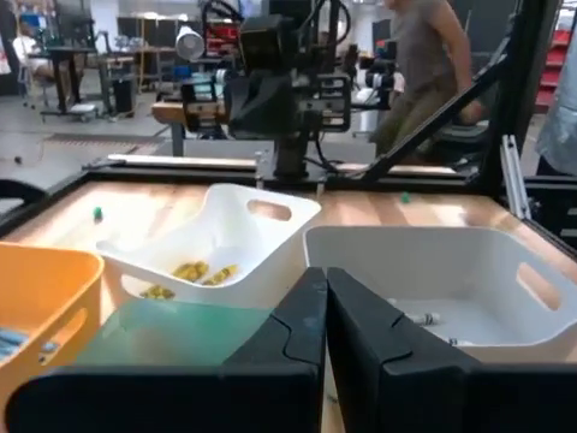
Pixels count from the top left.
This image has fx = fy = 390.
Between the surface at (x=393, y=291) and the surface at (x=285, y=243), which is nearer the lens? the surface at (x=285, y=243)
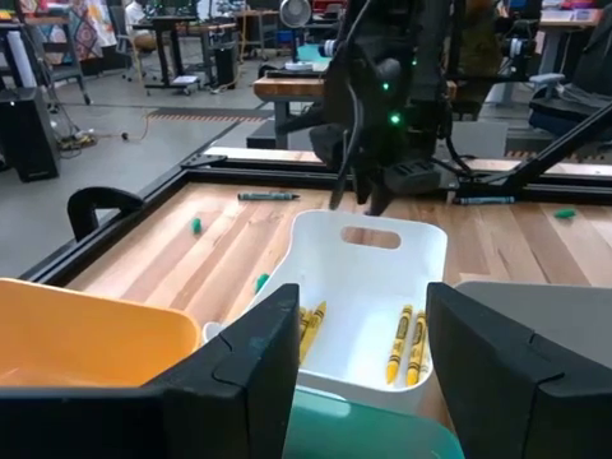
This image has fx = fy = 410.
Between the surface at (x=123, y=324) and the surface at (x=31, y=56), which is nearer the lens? the surface at (x=123, y=324)
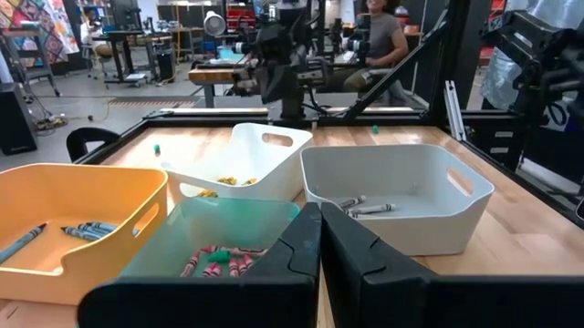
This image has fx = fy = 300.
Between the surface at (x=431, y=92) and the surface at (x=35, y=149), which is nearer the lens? the surface at (x=431, y=92)
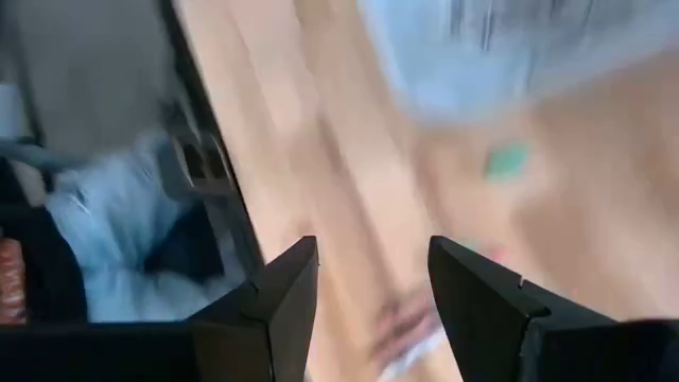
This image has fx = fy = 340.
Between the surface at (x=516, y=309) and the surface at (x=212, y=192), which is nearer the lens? the surface at (x=516, y=309)
